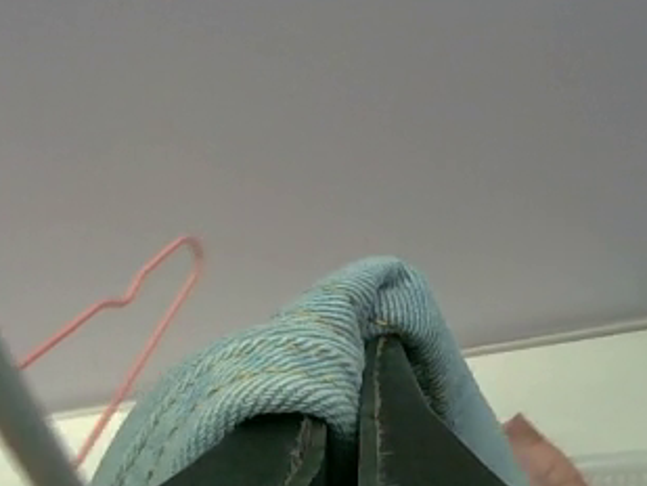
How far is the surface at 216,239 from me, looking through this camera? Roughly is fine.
That's 79 cm.
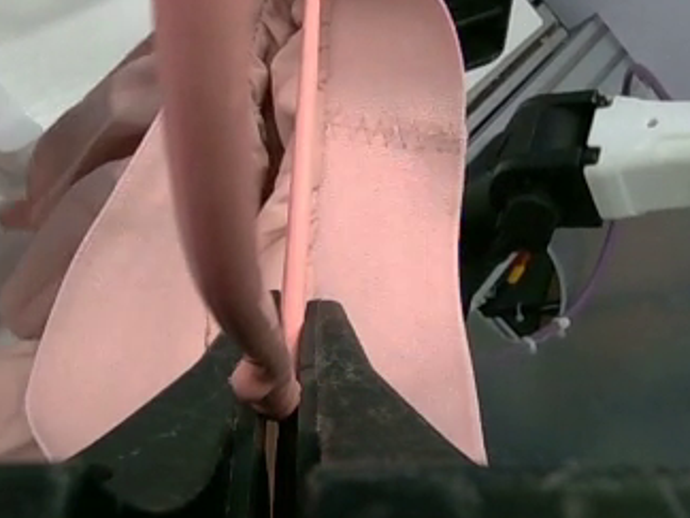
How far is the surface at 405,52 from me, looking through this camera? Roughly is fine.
That's 22 cm.
